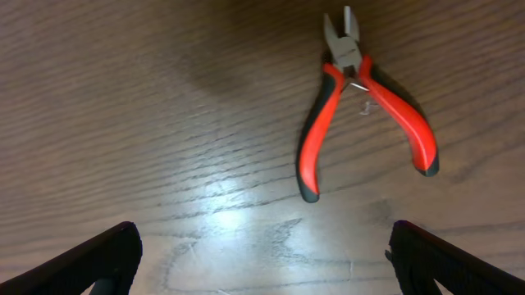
Q: gripper to the red-and-black cutting pliers located at x=349, y=61: go left or go right?
A: Right.
Q: Forward distance along the approach axis, fingertips to the red-and-black cutting pliers located at x=349, y=61?
A: 7.3 centimetres.
